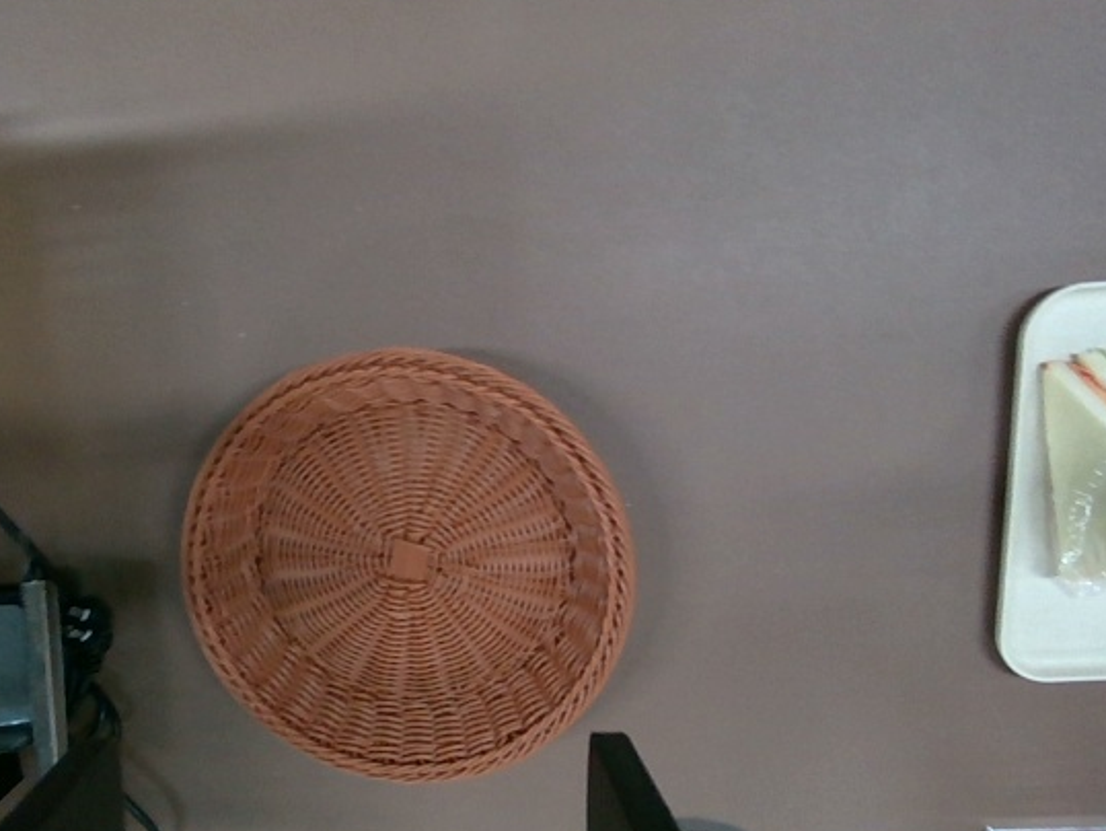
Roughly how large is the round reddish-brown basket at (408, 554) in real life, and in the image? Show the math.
Actual size ≈ 29.1 cm
Opposite edges: (183, 565), (634, 565)
Apparent size = 634 - 183 = 451 px
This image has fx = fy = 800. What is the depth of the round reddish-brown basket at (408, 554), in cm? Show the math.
Distance from the camera = focal length * actual size / apparent size = 800 * 29.1 / 451 = 51.6 cm
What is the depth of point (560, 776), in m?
0.598
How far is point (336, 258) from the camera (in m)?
0.524
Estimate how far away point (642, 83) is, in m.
0.487
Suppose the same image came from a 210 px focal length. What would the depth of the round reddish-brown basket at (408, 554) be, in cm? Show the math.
Distance from the camera = focal length * actual size / apparent size = 210 * 29.1 / 451 = 13.5 cm
